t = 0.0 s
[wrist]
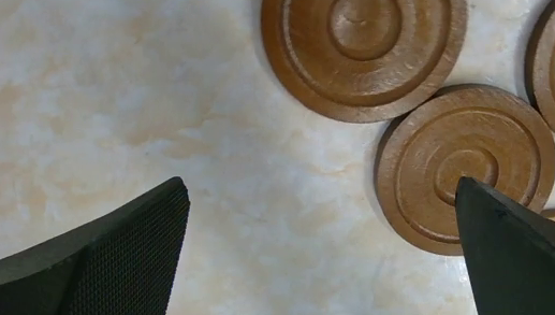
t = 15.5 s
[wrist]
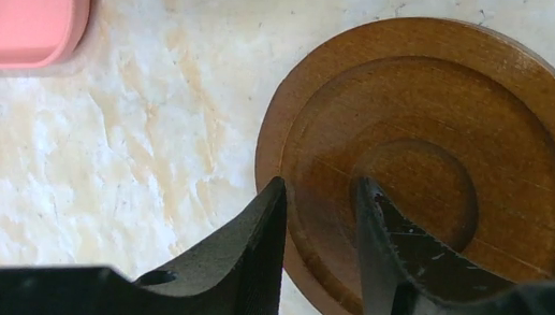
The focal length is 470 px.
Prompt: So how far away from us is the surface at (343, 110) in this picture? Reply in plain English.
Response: Roughly 14.4 cm.

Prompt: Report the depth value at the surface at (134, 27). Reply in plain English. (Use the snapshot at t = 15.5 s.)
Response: The depth is 19.5 cm.

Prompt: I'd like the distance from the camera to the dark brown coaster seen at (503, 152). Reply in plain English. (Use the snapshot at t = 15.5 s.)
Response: The depth is 12.1 cm.

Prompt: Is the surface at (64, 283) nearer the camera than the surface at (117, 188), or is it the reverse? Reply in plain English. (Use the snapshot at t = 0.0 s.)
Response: Closer: the surface at (64, 283)

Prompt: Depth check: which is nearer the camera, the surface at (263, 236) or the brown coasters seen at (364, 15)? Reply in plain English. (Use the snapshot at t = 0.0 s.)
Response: The brown coasters seen at (364, 15) is closer to the camera.

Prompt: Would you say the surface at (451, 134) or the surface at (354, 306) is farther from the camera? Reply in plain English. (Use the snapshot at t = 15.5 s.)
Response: Farther: the surface at (354, 306)

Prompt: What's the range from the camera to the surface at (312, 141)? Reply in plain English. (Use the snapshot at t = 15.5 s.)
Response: 15.3 cm.

